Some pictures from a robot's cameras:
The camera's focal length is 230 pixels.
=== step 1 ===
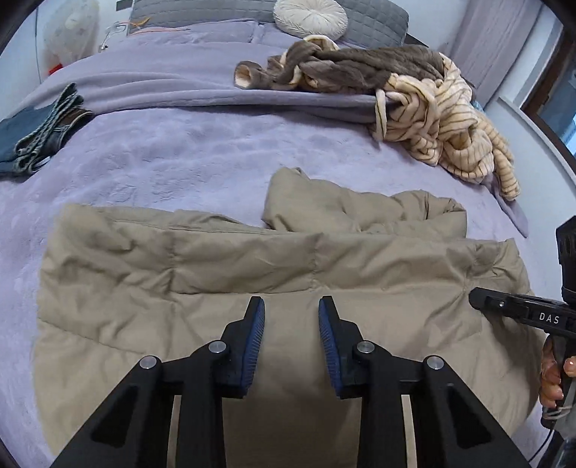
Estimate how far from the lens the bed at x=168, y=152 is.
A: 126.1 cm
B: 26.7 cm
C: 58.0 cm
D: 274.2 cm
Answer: B
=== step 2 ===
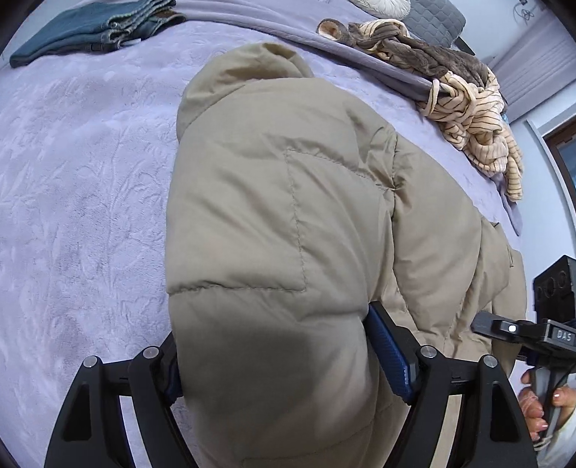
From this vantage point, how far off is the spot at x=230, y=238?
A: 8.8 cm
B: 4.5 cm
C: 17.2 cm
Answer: A
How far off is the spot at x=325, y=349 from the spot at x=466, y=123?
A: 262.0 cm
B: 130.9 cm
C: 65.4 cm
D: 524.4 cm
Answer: C
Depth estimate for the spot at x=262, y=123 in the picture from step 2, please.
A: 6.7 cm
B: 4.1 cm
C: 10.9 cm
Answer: C
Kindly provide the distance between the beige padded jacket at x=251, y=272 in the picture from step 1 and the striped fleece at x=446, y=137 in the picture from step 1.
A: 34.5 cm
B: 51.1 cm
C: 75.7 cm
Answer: B
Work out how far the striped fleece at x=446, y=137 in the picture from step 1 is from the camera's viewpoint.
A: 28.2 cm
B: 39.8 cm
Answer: B
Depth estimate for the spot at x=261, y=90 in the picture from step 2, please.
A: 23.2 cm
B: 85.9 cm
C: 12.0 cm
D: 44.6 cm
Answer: C
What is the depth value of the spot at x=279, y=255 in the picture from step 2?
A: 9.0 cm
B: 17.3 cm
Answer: A
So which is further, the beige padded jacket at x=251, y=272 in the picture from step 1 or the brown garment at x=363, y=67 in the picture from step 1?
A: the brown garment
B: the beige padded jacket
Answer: A
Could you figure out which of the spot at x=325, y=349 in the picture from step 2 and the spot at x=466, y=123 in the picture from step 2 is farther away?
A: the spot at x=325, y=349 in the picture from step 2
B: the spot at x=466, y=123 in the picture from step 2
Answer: B
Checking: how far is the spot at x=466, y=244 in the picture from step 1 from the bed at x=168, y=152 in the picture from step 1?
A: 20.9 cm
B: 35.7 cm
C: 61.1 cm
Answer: B
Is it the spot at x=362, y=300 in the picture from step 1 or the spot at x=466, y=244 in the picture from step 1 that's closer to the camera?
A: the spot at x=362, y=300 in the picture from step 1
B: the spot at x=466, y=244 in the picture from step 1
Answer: A
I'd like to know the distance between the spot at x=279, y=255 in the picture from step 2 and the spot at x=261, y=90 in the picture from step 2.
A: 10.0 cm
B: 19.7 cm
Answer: A
